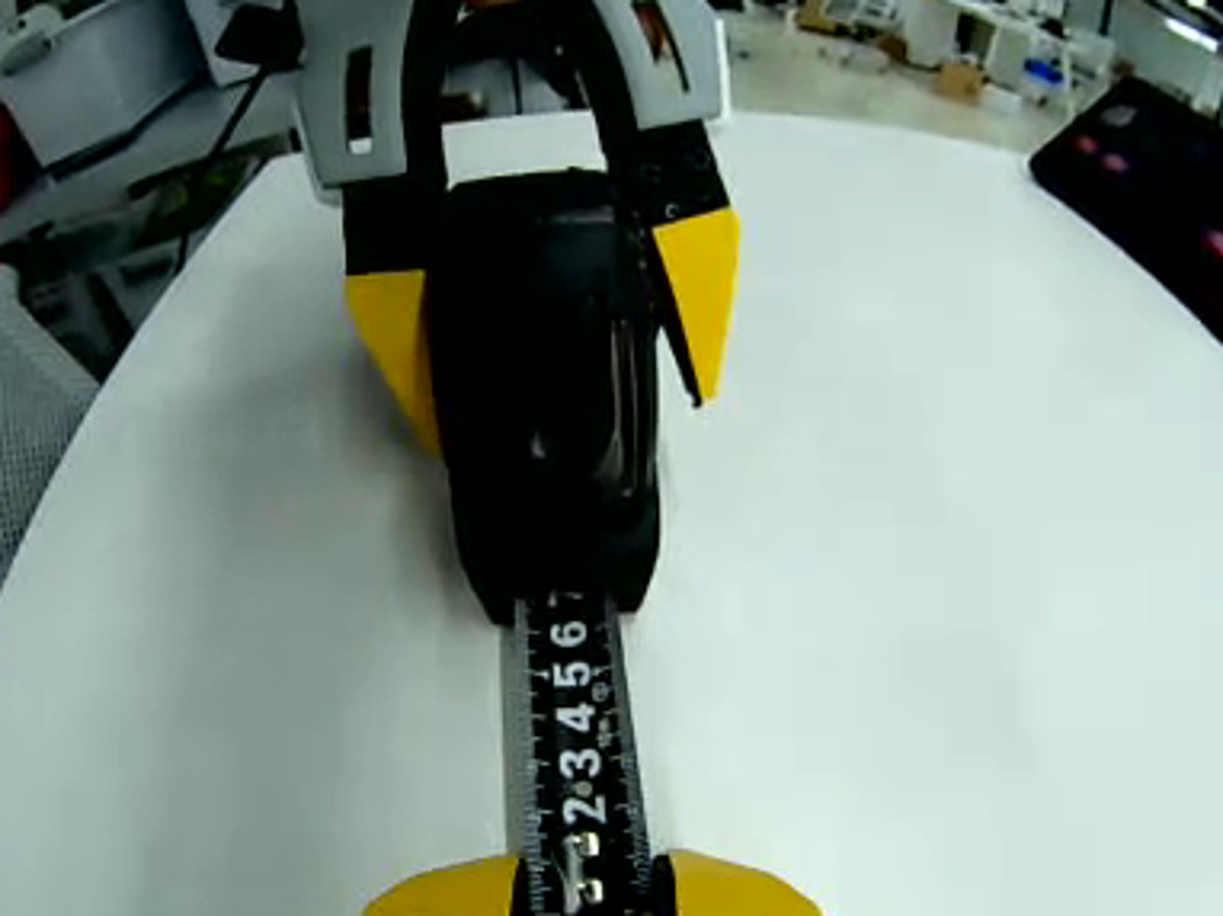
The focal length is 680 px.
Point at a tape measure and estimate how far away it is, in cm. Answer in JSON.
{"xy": [581, 840], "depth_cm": 11.6}
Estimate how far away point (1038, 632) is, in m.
0.159
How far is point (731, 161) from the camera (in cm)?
37.0
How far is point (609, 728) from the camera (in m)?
0.131
